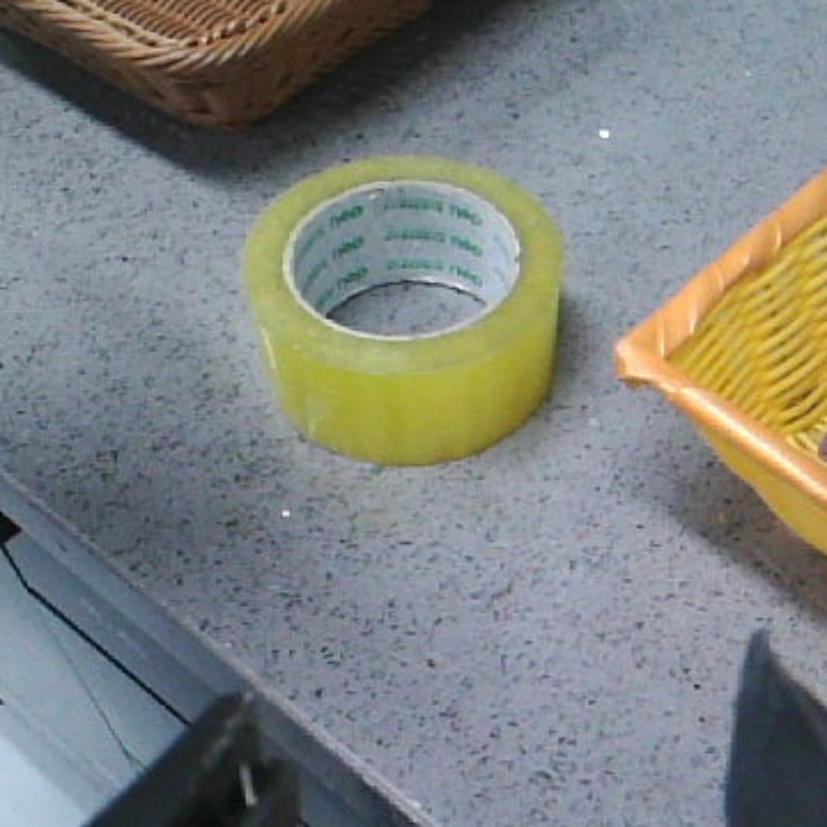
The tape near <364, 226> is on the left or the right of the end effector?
Left.
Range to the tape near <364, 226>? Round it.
0.42 m.
